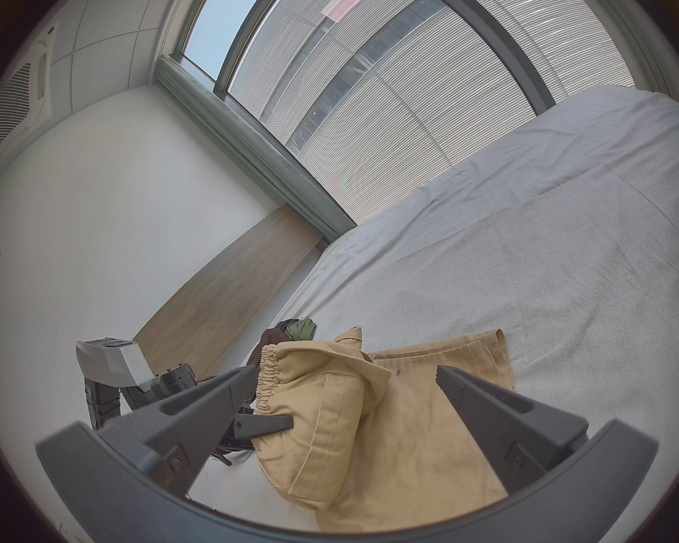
Input: Camera distance of the spot at pixel <336, 440>? [metres] No need to be exact.
Output: 0.14
Input: Of the spot at pixel <345, 297> and the spot at pixel <229, 132>, which lies nearer to the camera?
Output: spot at pixel <345, 297>
Input: Between the spot at pixel <266, 170> and the spot at pixel <272, 332>, which is further from where the shot was taken?
Output: spot at pixel <266, 170>
